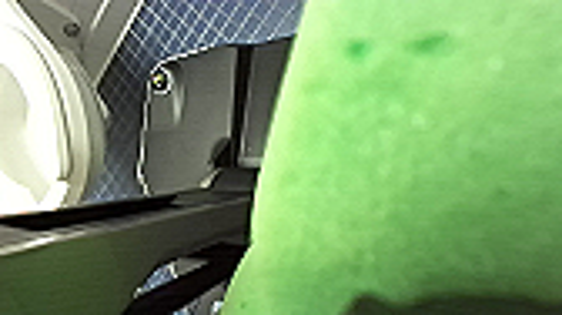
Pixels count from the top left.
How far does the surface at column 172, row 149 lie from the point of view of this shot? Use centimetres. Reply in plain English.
In camera coordinates, the surface at column 172, row 149 has a depth of 57.8 cm.

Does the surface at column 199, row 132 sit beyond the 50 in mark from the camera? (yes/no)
No.

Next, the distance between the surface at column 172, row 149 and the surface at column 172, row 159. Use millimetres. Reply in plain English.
The vector from the surface at column 172, row 149 to the surface at column 172, row 159 has a length of 20 mm.

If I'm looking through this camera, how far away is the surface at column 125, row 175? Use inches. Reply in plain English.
Relative to the camera, the surface at column 125, row 175 sits at a depth of 41.0 in.

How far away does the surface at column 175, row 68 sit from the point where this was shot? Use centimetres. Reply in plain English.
From the lens, the surface at column 175, row 68 is about 59.7 cm away.

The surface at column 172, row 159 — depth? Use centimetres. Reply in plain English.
The estimated depth of the surface at column 172, row 159 from the camera is 57.4 cm.

